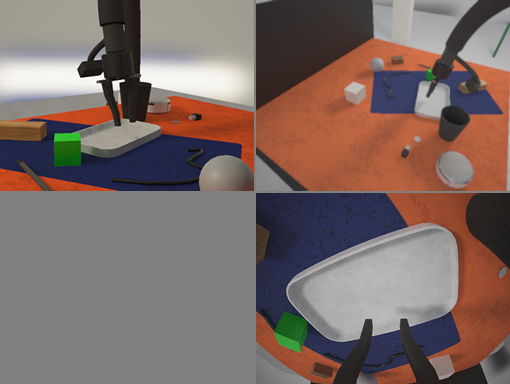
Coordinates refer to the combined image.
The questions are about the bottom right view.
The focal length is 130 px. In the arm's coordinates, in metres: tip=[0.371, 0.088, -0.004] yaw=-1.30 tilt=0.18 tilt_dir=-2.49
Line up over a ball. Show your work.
Ball: at (366, 379)
Going straight down, the gripper lands at: (384, 304)
Offset right in the image ≈ -0.052 m
Offset up in the image ≈ -0.254 m
Image right, in the arm's axes = (cos(yaw), sin(yaw)) = (cos(-1.30), sin(-1.30)) = (0.267, -0.964)
Image up, in the arm's axes = (-sin(yaw), cos(yaw)) = (0.964, 0.267)
Move = offset right × image right + offset up × image up = -0.052 × (0.267, -0.964) + (-0.254) × (0.964, 0.267) = (-0.259, -0.018) m
Target = tip + move = (0.371, 0.088) + (-0.259, -0.018) = (0.112, 0.070) m
Distance to move = √((-0.259)² + (-0.018)²) = 0.260 m
Lined up before moving (within 0.02 m)? 0.260 ≥ 0.02, so no
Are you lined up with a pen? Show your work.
Pen: at (268, 321)
Going straight down, the gripper lands at: (384, 304)
Offset right in the image ≈ -0.215 m
Offset up in the image ≈ -0.035 m
Image right, in the arm's axes = (cos(yaw), sin(yaw)) = (cos(-1.30), sin(-1.30)) = (0.267, -0.964)
Image up, in the arm's axes = (-sin(yaw), cos(yaw)) = (0.964, 0.267)
Move = offset right × image right + offset up × image up = -0.215 × (0.267, -0.964) + (-0.035) × (0.964, 0.267) = (-0.091, 0.198) m
Target = tip + move = (0.371, 0.088) + (-0.091, 0.198) = (0.280, 0.286) m
Distance to move = √((-0.091)² + 0.198²) = 0.218 m
Lined up (within 0.02 m)? 0.218 ≥ 0.02, so no
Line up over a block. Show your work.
Block: at (321, 370)
Going straight down, the gripper lands at: (384, 304)
Offset right in the image ≈ -0.174 m
Offset up in the image ≈ -0.229 m
Image right, in the arm's axes = (cos(yaw), sin(yaw)) = (cos(-1.30), sin(-1.30)) = (0.267, -0.964)
Image up, in the arm's axes = (-sin(yaw), cos(yaw)) = (0.964, 0.267)
Move = offset right × image right + offset up × image up = -0.174 × (0.267, -0.964) + (-0.229) × (0.964, 0.267) = (-0.267, 0.107) m
Target = tip + move = (0.371, 0.088) + (-0.267, 0.107) = (0.104, 0.195) m
Distance to move = √((-0.267)² + 0.107²) = 0.288 m
Lined up before moving (within 0.02 m)? 0.288 ≥ 0.02, so no
